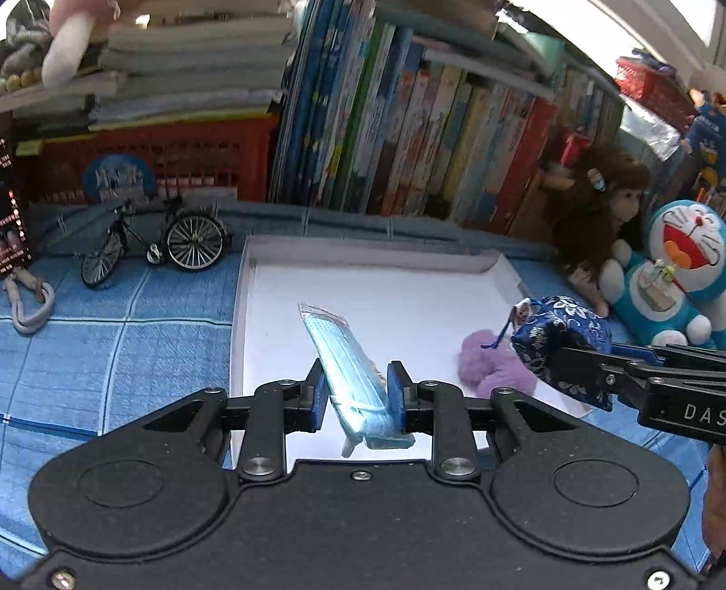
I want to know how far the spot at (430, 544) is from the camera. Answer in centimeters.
4.0 centimeters
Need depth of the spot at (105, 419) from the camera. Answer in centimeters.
18.3 centimeters
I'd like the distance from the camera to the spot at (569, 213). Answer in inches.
16.3 inches
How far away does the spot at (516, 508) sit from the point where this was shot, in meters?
0.044 meters
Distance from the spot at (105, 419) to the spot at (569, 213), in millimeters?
577 millimeters
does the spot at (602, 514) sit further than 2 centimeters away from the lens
Yes
